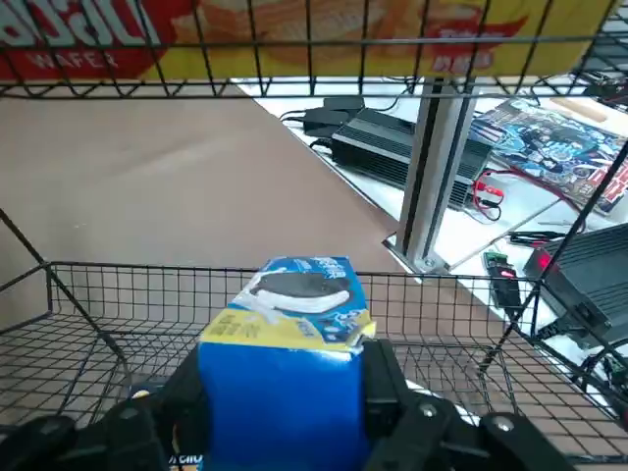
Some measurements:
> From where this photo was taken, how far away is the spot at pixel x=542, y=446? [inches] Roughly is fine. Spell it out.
three inches
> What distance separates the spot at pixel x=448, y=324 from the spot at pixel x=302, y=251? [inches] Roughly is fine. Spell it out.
eight inches
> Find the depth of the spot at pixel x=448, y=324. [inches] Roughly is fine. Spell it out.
eighteen inches
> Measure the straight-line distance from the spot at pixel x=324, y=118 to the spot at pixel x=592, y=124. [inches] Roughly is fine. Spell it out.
twenty-one inches
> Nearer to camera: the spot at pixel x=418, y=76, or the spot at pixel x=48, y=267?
the spot at pixel x=418, y=76
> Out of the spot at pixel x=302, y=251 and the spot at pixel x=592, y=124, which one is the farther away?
the spot at pixel x=592, y=124
